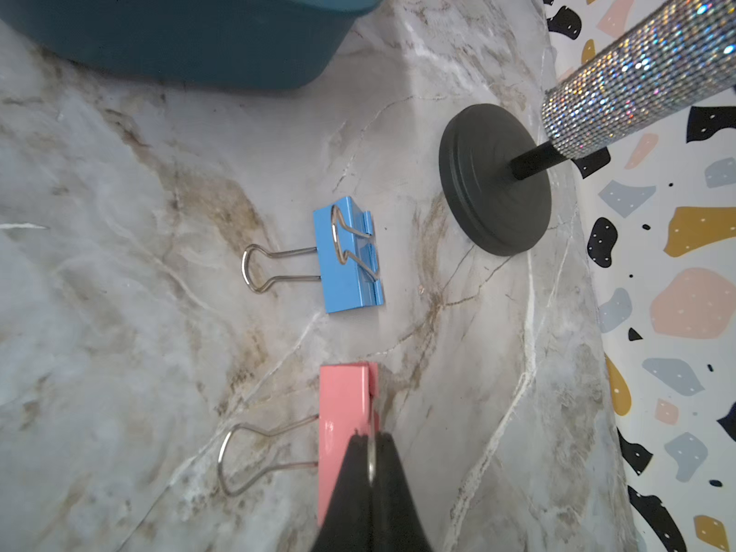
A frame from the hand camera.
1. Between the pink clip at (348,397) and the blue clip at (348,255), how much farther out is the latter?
About 0.039 m.
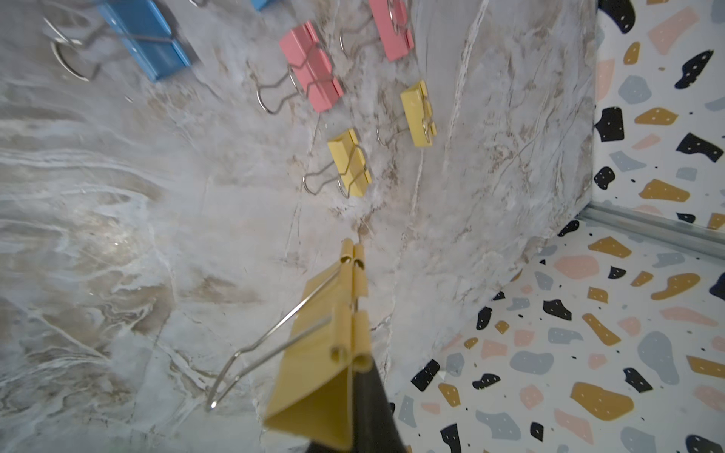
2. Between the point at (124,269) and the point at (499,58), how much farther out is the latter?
About 0.081 m.
